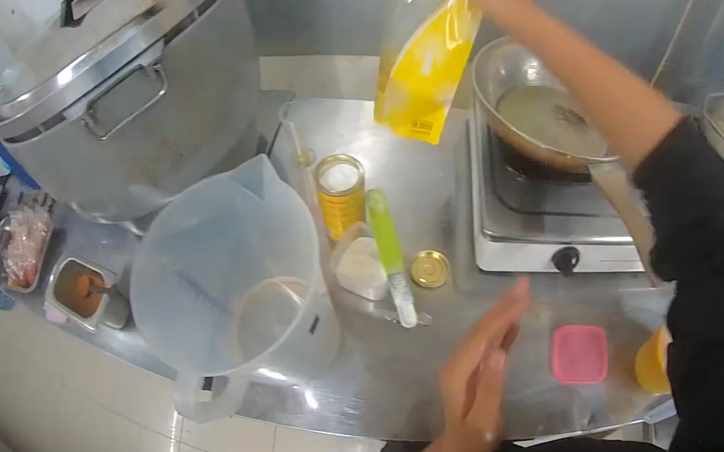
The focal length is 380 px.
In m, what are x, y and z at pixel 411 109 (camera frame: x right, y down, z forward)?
(0.055, -0.130, 0.405)

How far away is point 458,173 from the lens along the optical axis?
77.7 cm

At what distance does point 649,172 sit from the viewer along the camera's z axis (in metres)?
0.193

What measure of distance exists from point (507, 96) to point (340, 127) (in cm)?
46.6

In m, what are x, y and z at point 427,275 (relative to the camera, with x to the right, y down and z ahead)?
(0.106, 0.082, 0.605)

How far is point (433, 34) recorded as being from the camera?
1.171 ft

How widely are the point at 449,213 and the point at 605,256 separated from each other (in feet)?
1.104

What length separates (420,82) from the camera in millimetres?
383

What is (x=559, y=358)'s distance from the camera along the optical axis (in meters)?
0.503

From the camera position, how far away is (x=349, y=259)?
0.551 meters

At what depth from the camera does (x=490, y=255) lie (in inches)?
21.27

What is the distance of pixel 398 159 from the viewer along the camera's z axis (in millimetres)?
904

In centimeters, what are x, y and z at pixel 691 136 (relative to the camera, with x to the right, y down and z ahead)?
(19.4, -5.1, 15.4)

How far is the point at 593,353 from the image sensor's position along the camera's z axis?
1.616 feet
